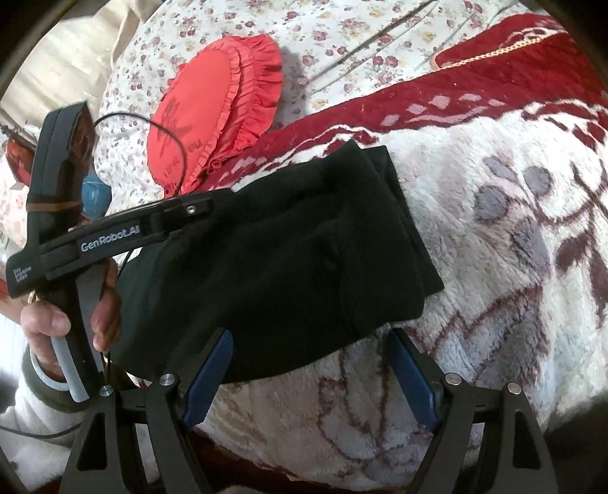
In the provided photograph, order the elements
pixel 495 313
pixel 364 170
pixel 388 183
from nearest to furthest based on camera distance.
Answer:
pixel 495 313 < pixel 364 170 < pixel 388 183

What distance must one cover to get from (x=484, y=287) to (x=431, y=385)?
5.8 cm

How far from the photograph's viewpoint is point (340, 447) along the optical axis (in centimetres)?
11.1

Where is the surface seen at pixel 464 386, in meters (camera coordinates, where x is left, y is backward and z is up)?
(-0.056, -0.061, -0.041)

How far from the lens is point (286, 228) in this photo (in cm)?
13.7

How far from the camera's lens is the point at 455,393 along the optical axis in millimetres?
59

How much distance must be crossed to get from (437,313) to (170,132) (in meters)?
0.510

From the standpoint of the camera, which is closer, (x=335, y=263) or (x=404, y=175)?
(x=335, y=263)

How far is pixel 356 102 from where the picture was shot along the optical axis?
0.751 ft

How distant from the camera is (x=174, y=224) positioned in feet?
0.398

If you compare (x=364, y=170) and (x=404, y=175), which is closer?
(x=364, y=170)

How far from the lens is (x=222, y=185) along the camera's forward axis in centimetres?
28.8

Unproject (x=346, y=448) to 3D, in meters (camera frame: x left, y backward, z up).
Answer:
(-0.024, -0.109, -0.107)

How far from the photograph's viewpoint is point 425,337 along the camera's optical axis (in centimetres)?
10.3

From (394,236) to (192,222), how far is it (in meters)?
0.118

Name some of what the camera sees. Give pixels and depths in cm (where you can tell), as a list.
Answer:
- red-and-white blanket (494, 247): 8.6 cm
- pants (281, 258)

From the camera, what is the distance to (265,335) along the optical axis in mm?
127

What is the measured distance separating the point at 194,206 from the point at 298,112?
0.373 m
